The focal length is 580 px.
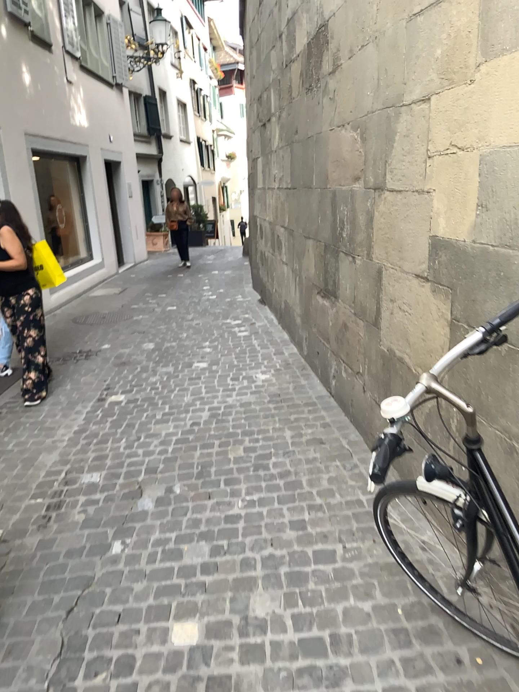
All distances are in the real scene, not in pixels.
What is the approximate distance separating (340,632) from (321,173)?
2.77 metres

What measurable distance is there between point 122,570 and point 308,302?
8.54 ft

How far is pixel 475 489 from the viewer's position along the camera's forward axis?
1.36 m

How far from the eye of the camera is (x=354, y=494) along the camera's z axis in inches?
107

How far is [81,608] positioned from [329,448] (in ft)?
5.03

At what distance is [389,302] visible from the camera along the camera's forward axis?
2779 millimetres

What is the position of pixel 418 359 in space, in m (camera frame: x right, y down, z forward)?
(0.68, 0.09, 2.44)

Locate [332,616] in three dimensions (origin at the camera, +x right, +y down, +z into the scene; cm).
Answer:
(26, 96, 201)

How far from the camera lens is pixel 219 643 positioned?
1.94 metres

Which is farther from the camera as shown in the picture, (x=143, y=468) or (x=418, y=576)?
(x=143, y=468)

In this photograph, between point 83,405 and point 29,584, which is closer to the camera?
point 29,584

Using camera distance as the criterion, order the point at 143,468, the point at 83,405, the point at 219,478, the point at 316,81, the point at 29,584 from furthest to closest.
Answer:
the point at 83,405 > the point at 316,81 > the point at 143,468 > the point at 219,478 > the point at 29,584

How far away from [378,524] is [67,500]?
179 cm

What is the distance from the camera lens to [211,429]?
3.61 m

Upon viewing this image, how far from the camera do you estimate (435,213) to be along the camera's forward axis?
2217mm

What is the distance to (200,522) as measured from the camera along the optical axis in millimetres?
2639

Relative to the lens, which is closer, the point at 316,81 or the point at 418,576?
the point at 418,576

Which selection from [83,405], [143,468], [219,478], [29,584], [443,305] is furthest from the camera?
[83,405]

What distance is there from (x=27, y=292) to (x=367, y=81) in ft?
9.28

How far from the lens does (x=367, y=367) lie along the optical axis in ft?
10.2

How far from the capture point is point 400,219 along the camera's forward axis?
255 cm

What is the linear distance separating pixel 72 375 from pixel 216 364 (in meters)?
1.22

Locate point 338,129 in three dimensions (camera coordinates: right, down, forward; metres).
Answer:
(0.45, -1.19, 3.31)
